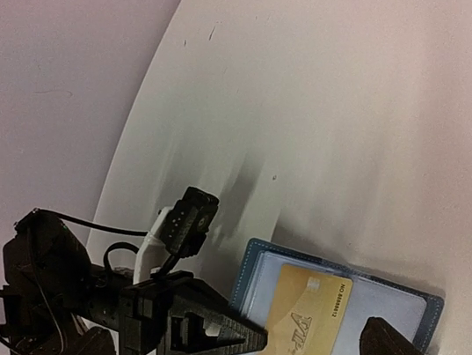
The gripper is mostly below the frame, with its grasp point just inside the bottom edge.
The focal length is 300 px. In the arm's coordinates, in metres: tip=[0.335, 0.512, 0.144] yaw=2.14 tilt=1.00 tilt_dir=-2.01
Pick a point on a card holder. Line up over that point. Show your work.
Card holder: pixel (411, 310)
Going straight down, the gripper lands at: (353, 311)
Gap right in the picture: about 0.043 m
Gap up in the picture: about -0.003 m
Picture right, in the arm's axes = (cos(yaw), sin(yaw)) = (cos(2.14), sin(2.14)) = (-0.539, 0.842)
Picture up, in the arm's axes = (-sin(yaw), cos(yaw)) = (-0.842, -0.539)
Move = gap right * picture right + gap up * picture up = 0.043 * (-0.539, 0.842) + (-0.003) * (-0.842, -0.539) = (-0.021, 0.038) m
Goal = tip + move = (0.335, 0.512) + (-0.021, 0.038) = (0.314, 0.550) m
Distance to move = sqrt((-0.021)^2 + 0.038^2) = 0.043 m
Lined up before moving (within 0.02 m)? 0.043 >= 0.02, so no
